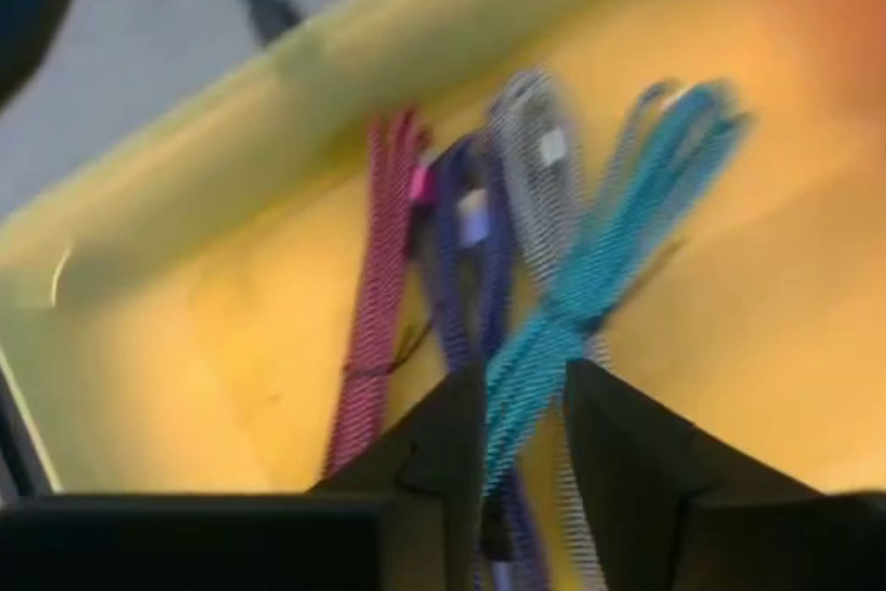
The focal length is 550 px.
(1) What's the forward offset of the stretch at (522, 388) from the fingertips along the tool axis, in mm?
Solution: 37 millimeters.
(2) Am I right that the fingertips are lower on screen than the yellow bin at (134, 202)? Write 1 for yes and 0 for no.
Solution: 1.
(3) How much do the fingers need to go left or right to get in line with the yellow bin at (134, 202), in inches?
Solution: Left 4.4 inches.
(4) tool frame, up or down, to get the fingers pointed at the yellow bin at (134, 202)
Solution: Up.
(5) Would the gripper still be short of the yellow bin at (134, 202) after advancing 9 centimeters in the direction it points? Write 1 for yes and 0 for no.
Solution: 0
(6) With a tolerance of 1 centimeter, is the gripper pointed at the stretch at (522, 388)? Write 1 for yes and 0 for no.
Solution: 0
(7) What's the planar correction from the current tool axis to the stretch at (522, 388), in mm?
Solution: Right 2 millimeters and down 22 millimeters.
